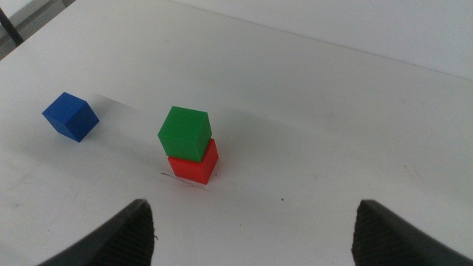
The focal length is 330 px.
nearer of the blue cube near (69, 114) and the green cube near (185, 134)	The green cube.
the green cube near (185, 134) est. width	6.5 centimeters.
the blue cube near (69, 114) grasp width	6.8 centimeters.
lens-to-red cube near (194, 171) distance	45.7 centimeters.
